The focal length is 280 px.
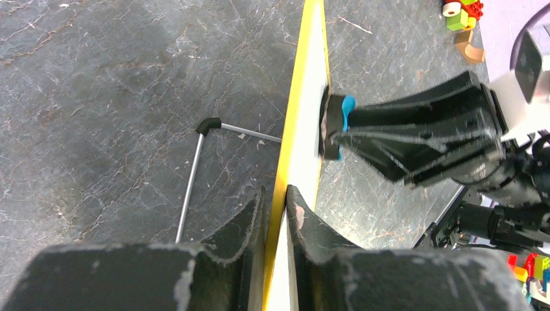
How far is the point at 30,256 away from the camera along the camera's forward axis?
212mm

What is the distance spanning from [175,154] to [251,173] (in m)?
0.085

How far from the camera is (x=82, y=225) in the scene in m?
0.228

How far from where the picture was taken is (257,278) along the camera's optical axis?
8.8 cm

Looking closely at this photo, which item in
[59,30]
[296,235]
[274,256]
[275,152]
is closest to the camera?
[296,235]

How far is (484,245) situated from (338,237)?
622 mm

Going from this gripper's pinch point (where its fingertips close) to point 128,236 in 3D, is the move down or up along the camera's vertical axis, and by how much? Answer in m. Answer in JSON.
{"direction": "down", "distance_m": 0.053}

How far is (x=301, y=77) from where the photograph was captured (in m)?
0.134

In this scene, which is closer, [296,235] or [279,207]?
[296,235]

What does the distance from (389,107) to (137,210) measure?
247 mm

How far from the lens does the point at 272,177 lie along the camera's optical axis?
326mm

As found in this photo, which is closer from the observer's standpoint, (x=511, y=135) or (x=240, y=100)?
(x=511, y=135)

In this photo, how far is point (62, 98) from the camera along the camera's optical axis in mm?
216

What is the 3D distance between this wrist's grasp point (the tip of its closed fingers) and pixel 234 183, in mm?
160

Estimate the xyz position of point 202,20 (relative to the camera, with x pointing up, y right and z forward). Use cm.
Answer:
(13.3, -7.5, 27.1)

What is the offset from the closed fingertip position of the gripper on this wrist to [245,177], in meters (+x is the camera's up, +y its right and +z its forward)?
(-0.004, -0.035, 0.159)

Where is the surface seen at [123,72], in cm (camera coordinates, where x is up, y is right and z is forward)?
(7.2, -13.3, 23.7)

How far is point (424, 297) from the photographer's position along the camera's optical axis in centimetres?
3.0

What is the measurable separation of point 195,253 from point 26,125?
24.8 cm

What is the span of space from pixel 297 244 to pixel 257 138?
0.794ft

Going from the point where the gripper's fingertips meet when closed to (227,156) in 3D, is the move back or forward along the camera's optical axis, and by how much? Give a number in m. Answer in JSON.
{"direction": "forward", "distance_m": 0.146}

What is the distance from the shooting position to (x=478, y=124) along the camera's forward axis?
8.09 inches

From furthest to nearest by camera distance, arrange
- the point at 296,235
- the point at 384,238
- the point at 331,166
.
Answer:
the point at 384,238
the point at 331,166
the point at 296,235

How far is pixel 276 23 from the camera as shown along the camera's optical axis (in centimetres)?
31.7

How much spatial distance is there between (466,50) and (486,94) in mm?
420

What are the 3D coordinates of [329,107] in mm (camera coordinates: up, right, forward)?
(45, 46, 255)

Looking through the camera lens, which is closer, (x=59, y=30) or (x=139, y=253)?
(x=139, y=253)
